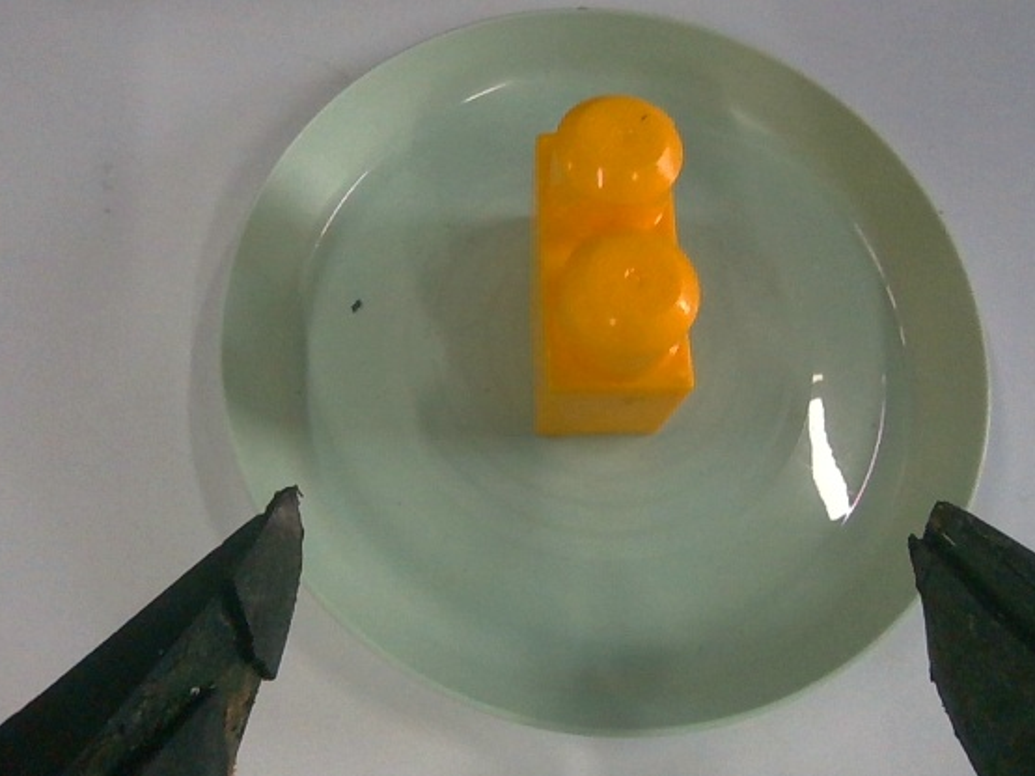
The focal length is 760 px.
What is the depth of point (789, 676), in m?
0.165
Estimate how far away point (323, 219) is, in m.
0.203
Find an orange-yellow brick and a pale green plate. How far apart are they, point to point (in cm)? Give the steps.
Orange-yellow brick: pixel (614, 291), depth: about 14.2 cm
Pale green plate: pixel (392, 133), depth: about 21.2 cm
Difference in the image plane: about 7.6 cm
Depth difference = 21.2 - 14.2 = 7.0 cm
Total distance = sqrt(difference in the image plane^2 + depth difference^2) = sqrt(7.6^2 + 7.0^2) = 10.3 cm
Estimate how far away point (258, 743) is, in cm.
16.6
